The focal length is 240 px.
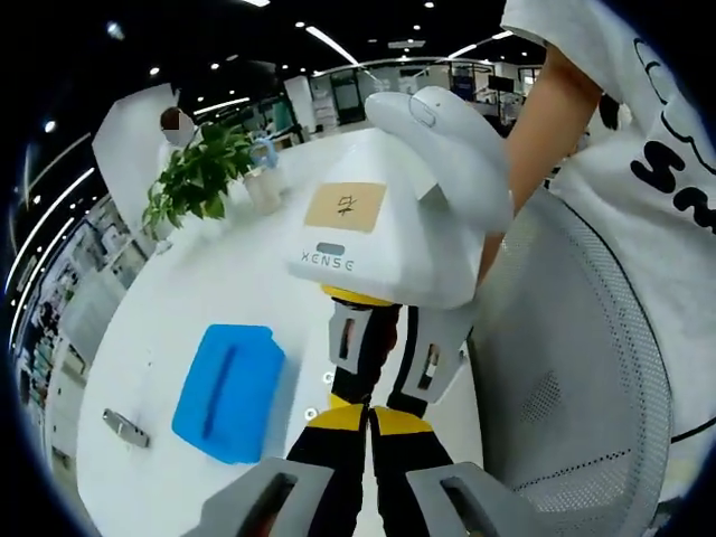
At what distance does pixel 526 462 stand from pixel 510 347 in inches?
5.50

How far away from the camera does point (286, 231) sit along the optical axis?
1.691 ft

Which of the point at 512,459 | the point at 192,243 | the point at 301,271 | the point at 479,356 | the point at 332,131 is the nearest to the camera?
the point at 301,271

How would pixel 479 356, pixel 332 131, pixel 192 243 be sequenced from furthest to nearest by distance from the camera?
pixel 332 131 > pixel 192 243 > pixel 479 356

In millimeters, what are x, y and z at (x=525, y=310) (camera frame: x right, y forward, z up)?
(184, 239, -24)

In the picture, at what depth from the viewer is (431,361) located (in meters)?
0.122

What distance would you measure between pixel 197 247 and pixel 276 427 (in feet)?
2.126

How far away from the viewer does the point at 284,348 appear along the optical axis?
302mm

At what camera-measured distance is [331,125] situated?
14.598 ft

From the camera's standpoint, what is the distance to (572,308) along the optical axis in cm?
17.3

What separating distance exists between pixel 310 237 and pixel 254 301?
0.362 meters

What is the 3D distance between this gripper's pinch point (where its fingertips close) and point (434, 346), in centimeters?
4.2

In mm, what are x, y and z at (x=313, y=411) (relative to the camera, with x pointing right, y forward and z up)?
(-65, 237, -136)

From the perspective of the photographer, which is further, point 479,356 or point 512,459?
point 479,356

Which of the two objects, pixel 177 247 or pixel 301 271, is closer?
pixel 301 271

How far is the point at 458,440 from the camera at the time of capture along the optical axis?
0.190m

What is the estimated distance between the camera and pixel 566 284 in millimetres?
183

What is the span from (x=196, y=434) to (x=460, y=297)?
34.2 cm

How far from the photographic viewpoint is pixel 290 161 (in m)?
1.033

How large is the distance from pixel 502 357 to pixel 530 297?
79 millimetres

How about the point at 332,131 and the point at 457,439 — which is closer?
the point at 457,439

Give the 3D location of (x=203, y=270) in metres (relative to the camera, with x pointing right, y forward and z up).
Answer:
(-0.430, 0.491, 0.052)

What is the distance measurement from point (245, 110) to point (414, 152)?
18.802 feet

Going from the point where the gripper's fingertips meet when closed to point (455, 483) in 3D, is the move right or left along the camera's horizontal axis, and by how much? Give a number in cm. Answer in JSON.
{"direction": "right", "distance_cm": 2.0}

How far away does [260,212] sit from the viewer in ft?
1.989

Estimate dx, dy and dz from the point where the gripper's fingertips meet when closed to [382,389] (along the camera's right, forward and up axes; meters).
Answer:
(0.008, 0.128, -0.051)

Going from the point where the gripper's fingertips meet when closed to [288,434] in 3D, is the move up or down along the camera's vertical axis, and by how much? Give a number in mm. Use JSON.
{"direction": "down", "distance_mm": 105}
